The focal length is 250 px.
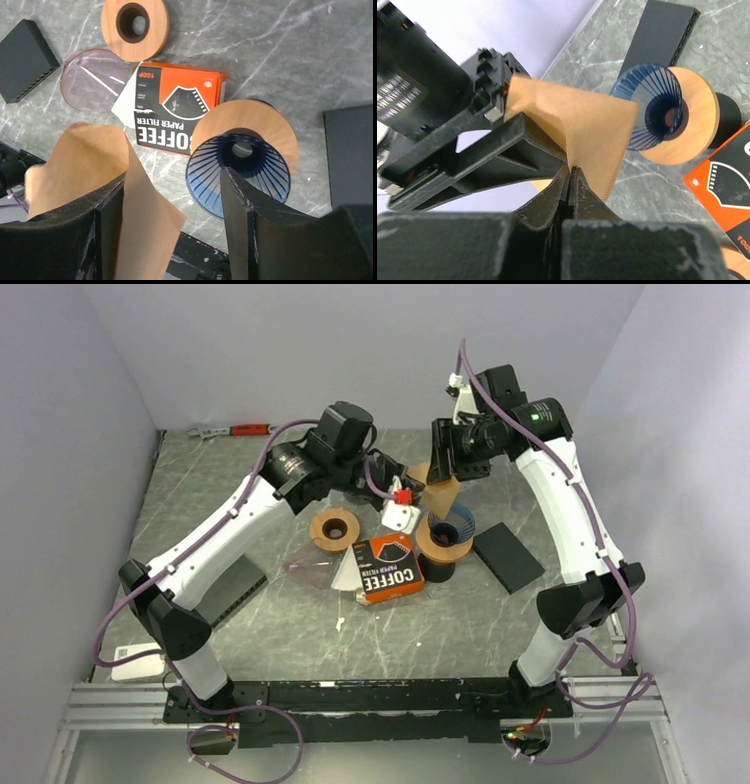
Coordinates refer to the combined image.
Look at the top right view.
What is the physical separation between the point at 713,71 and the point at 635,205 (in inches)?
11.53

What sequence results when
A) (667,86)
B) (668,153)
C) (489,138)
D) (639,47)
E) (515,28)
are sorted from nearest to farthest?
(489,138) < (667,86) < (668,153) < (639,47) < (515,28)

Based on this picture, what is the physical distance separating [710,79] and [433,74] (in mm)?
403

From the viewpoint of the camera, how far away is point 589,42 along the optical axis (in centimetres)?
62.3

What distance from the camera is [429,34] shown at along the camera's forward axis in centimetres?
61.5

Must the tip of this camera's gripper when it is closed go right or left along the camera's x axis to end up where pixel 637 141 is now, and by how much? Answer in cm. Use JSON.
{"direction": "right", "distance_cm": 8.0}

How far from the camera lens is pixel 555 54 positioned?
2.565 feet

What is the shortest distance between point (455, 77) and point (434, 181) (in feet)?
0.207

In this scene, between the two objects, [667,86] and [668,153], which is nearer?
[667,86]

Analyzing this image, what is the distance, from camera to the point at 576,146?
0.509 feet

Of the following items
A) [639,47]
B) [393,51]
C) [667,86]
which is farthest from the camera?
[639,47]

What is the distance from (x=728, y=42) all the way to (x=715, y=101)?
0.595 feet

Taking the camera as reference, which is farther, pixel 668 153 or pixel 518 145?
pixel 668 153

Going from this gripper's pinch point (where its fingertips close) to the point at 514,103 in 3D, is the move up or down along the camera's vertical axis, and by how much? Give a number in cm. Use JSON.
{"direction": "up", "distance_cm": 4.0}

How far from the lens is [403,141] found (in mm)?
162

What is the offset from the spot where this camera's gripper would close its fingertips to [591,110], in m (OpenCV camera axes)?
(0.013, -0.038, 0.013)

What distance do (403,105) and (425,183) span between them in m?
0.047

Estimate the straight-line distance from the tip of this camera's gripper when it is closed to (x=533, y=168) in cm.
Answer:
4.3

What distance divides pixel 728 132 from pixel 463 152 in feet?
1.174

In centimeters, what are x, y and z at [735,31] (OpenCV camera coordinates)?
(26.2, -16.6, 36.2)

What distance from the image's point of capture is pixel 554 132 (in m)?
0.164

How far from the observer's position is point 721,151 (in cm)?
32.8

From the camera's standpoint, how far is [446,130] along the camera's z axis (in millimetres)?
147

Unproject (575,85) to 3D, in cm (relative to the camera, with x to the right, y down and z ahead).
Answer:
(3.4, -14.5, 66.5)

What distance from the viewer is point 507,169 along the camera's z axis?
0.179 m

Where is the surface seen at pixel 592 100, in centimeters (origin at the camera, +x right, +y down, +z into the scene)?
(1.9, -2.6, 16.3)

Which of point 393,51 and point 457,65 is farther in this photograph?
point 457,65
